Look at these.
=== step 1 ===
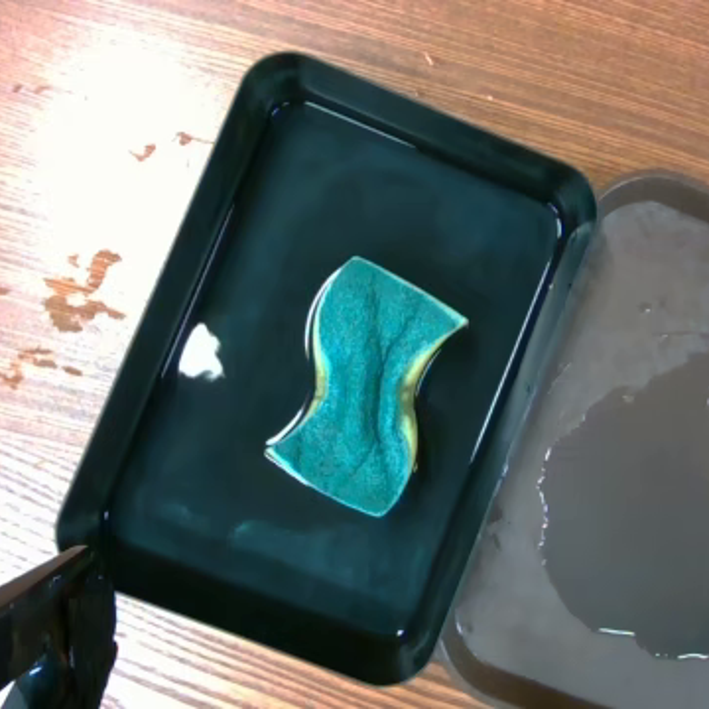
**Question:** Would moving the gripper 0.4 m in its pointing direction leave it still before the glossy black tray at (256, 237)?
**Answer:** no

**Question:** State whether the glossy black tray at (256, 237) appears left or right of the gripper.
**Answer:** left

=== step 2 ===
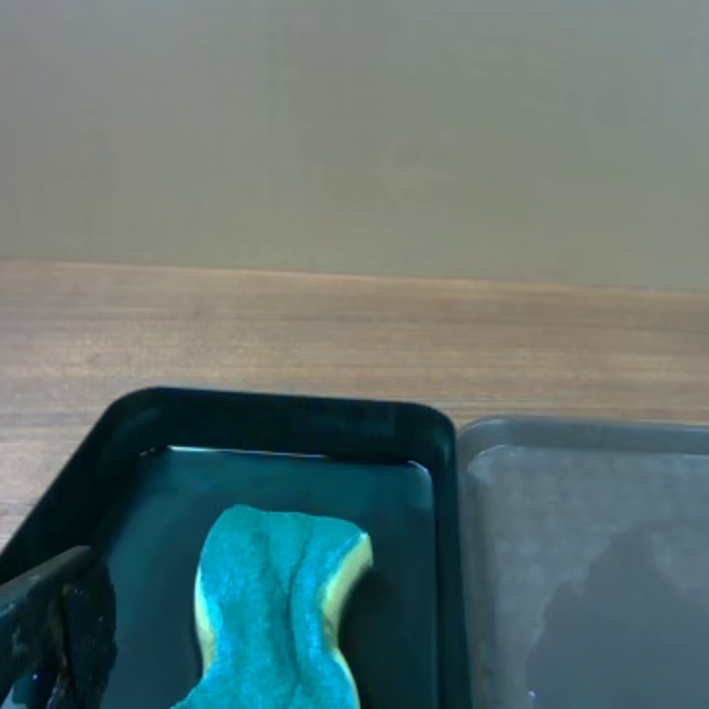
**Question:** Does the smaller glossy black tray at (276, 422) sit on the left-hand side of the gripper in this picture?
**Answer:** yes

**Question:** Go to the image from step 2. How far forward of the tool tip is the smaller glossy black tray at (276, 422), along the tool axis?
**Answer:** 0.232 m

